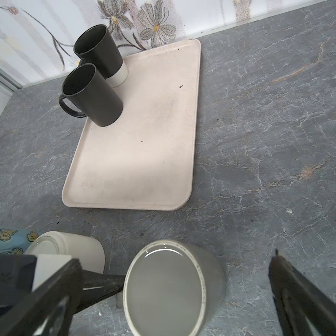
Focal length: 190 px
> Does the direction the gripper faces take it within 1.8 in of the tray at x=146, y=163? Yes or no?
no
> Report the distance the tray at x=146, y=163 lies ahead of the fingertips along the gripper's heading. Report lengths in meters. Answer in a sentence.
In the pointing direction, the distance still to close between the jaws and the tray at x=146, y=163 is 0.253 m.
